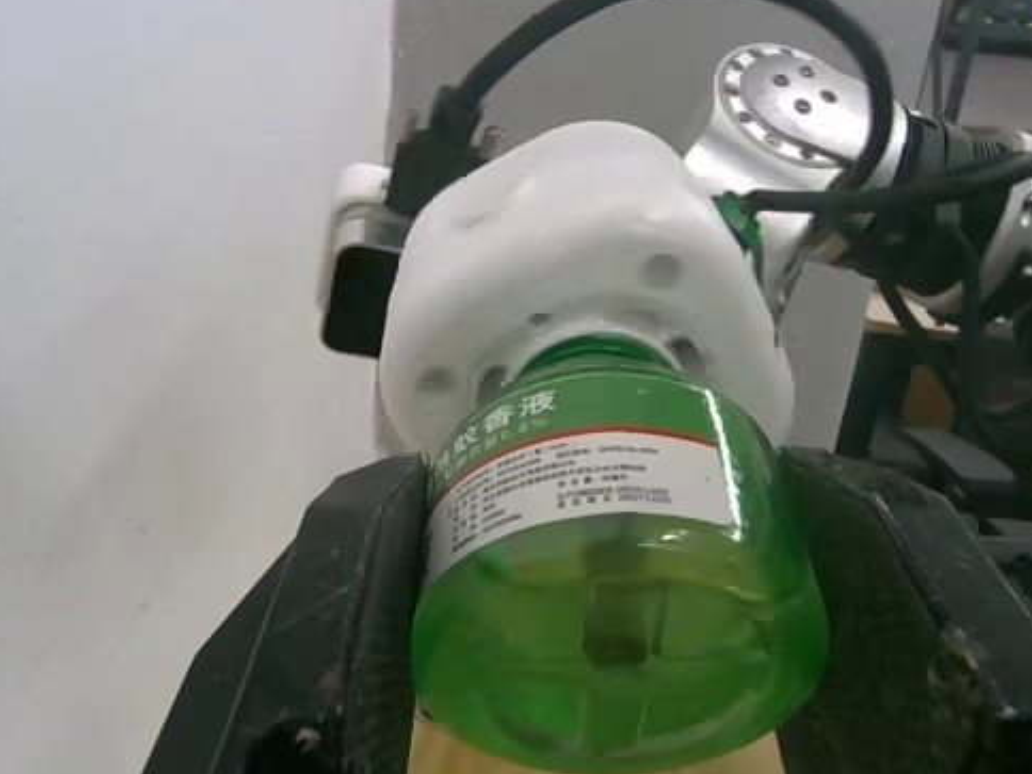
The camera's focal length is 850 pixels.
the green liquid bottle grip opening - 4 centimetres
